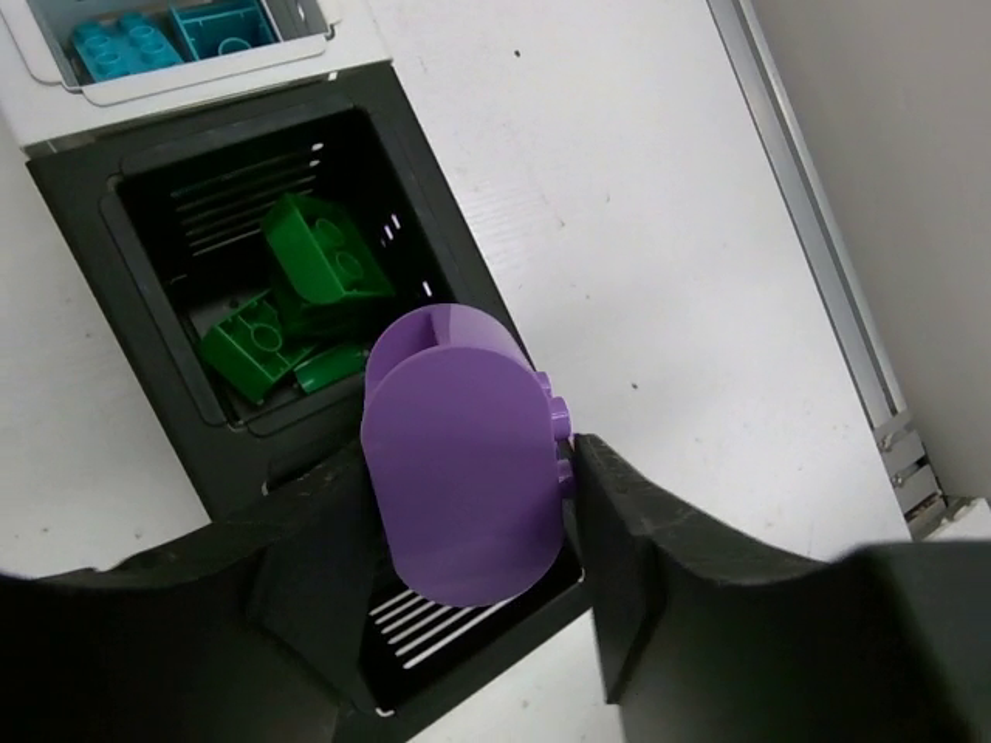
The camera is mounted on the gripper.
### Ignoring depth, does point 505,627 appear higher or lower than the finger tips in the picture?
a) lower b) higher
a

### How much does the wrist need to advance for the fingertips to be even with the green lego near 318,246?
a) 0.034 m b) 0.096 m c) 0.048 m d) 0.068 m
b

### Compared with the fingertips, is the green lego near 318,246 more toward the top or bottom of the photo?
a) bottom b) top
b

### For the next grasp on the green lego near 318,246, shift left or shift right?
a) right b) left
b

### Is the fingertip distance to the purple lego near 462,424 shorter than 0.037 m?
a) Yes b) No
a

